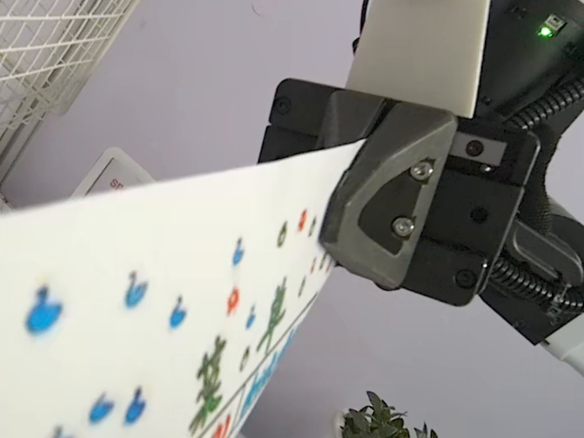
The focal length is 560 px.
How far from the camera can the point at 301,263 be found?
0.176 m

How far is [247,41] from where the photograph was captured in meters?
0.714

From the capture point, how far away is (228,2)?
70.3 cm

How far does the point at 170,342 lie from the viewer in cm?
9.0

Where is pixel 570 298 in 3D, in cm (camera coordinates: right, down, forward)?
(13.4, 3.9, 35.6)

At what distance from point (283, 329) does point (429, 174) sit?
0.088 metres

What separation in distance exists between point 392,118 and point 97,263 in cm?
19.2

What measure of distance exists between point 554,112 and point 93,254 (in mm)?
306

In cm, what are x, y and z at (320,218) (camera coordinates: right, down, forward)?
(0.6, 0.0, 18.5)

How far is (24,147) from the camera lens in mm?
758

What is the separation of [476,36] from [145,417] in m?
0.197

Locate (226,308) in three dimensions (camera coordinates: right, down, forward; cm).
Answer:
(-1.4, 1.7, 11.5)

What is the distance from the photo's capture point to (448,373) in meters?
0.818

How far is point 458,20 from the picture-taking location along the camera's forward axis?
240mm

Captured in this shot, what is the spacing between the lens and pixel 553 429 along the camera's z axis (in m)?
0.832

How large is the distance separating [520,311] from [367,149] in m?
0.187

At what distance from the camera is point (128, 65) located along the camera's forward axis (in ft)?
2.382

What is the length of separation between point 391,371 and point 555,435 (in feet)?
0.644
